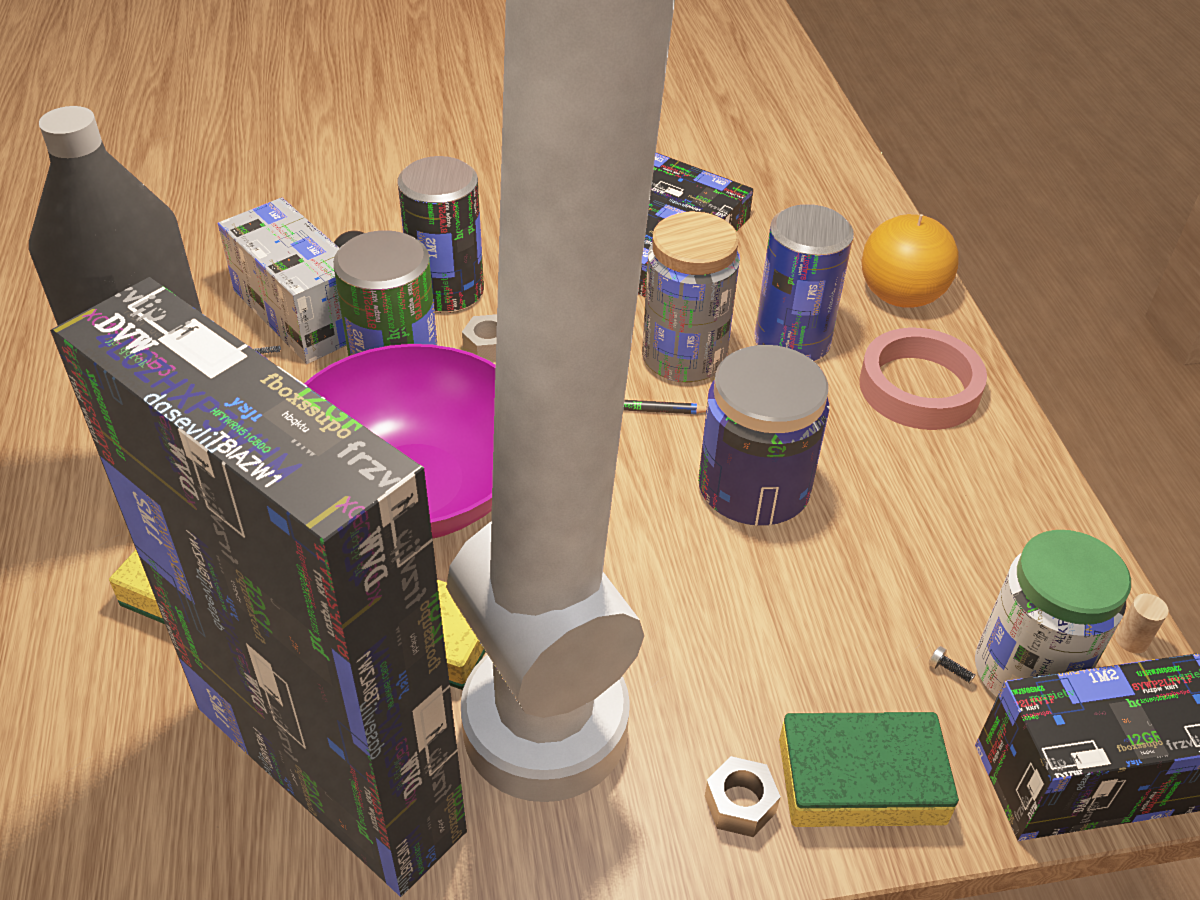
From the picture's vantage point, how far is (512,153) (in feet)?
1.534

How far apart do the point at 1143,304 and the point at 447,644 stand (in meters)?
1.957

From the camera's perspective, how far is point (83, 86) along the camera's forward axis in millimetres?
1322

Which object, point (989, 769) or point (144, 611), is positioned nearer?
point (989, 769)

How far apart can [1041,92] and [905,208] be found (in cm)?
194.5

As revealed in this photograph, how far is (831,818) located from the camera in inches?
28.48

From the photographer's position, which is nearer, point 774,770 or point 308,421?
point 308,421

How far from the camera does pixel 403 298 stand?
0.931 meters

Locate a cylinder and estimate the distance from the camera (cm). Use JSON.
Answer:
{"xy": [1141, 623], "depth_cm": 80.7}

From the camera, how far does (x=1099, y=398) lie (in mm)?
2133

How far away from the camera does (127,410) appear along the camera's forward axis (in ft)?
1.779

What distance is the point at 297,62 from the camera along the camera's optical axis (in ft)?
4.494

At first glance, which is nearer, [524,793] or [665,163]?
[524,793]

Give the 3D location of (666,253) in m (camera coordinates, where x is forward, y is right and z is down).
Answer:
(0.924, 0.051, -0.150)

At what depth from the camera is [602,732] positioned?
2.411 feet

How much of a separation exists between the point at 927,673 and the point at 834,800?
5.53 inches

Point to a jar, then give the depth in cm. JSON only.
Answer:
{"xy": [763, 434], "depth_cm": 83.2}

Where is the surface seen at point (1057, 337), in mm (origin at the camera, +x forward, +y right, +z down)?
(2247, 849, -209)

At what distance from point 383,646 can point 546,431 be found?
121mm
